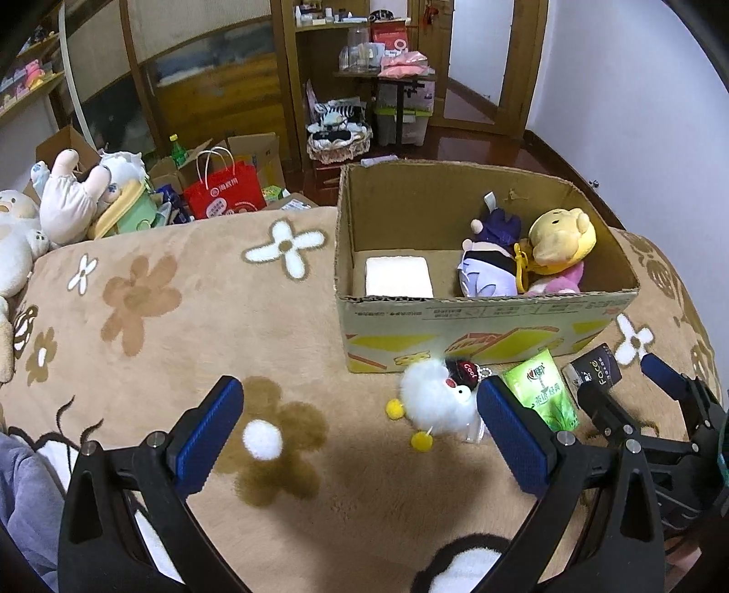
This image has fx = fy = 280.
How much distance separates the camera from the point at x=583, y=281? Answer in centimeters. 21.8 centimeters
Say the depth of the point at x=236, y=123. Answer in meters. 1.017 meters
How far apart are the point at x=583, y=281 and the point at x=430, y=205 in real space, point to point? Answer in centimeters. 17.7 centimeters
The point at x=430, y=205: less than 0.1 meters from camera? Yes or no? no
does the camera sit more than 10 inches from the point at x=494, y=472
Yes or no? no
